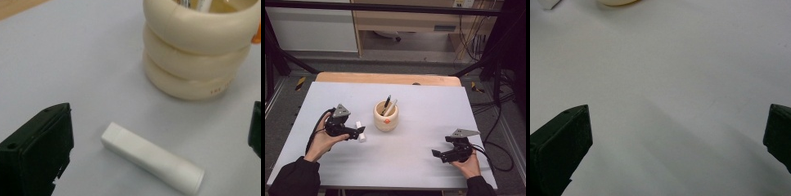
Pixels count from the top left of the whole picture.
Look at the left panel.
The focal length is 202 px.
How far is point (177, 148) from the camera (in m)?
0.190
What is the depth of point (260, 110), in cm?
8.4
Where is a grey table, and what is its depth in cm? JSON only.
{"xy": [35, 61], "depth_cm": 24.7}
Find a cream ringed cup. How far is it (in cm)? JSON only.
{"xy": [202, 53], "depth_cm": 15.5}
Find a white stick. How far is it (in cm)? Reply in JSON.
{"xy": [152, 163], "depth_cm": 16.2}
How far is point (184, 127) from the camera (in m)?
0.201
